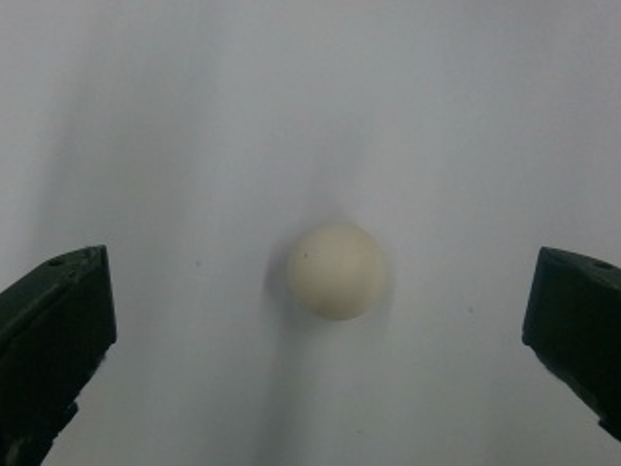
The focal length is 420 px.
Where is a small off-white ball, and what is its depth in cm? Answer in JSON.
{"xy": [336, 265], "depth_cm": 15.7}
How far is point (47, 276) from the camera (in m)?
0.07
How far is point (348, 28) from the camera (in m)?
0.21
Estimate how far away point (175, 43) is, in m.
0.21
